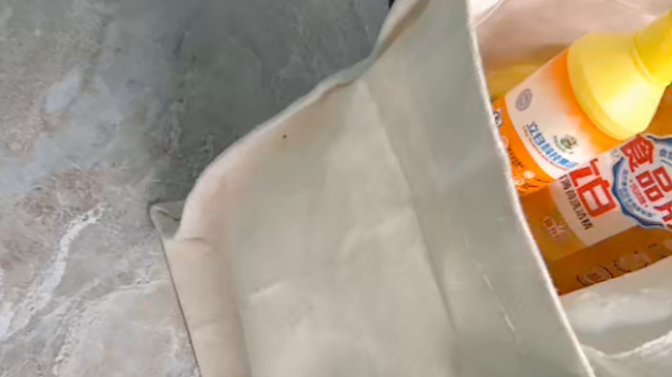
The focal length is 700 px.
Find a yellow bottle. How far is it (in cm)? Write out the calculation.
Pixel: (581, 104)
Opposite edges: (577, 42), (631, 137)
Span in pixels = √((631 - 577)² + (137 - 42)²) = 109 px
Physical span ≈ 5.3 cm
Distance = focal length · physical span / span in pixels = 700 · 5.3 / 109 = 34.0 cm
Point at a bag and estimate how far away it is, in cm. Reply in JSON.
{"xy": [380, 319], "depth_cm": 27.4}
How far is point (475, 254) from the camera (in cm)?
22.9
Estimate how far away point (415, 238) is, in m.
0.249
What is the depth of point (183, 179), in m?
0.432
